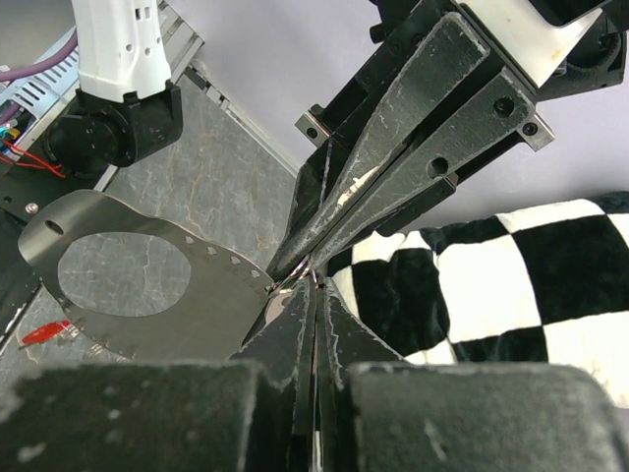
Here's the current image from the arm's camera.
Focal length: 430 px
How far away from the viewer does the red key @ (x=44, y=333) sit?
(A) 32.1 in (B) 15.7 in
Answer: B
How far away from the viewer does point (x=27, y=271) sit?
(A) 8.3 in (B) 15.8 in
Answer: B
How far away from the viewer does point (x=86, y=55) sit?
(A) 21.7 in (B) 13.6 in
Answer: B
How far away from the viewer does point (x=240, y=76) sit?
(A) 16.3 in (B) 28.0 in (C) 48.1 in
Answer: B
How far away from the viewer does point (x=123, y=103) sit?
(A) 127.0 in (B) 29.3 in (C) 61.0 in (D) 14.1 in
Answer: D
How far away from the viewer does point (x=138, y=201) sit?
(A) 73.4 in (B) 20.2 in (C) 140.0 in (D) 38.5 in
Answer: B
